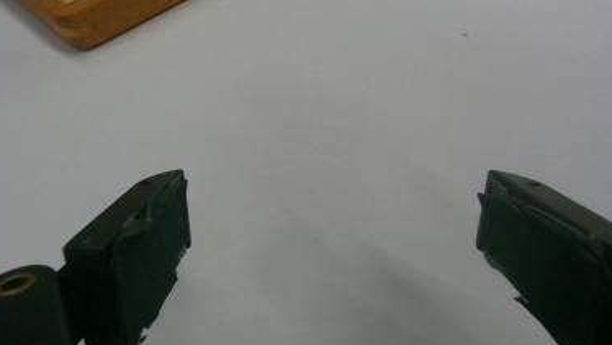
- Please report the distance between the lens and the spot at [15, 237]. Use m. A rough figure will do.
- I'd say 0.13 meters.
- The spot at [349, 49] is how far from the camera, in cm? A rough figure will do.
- I'd say 19 centimeters.
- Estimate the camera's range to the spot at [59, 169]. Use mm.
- Roughly 147 millimeters.
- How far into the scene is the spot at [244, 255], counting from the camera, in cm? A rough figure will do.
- The camera is 13 centimeters from the spot at [244, 255].
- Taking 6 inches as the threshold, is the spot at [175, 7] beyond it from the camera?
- yes
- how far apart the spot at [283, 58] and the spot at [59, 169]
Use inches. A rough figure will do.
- Straight line: 5 inches.
